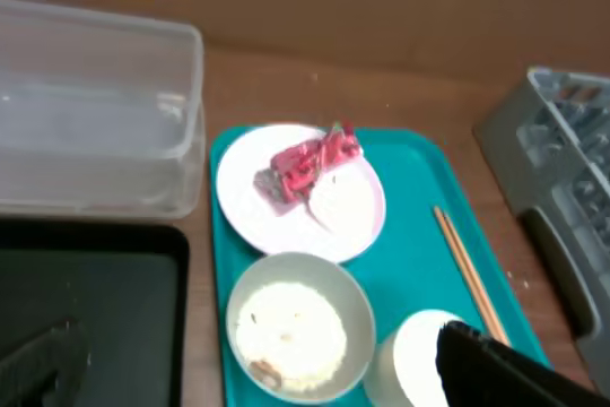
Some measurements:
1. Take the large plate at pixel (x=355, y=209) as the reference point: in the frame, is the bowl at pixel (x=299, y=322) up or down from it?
down
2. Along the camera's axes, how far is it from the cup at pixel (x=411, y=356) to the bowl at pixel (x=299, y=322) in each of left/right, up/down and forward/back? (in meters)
0.071 to the left, 0.002 up, 0.068 forward
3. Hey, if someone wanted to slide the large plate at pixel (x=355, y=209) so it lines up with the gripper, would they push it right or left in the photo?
left
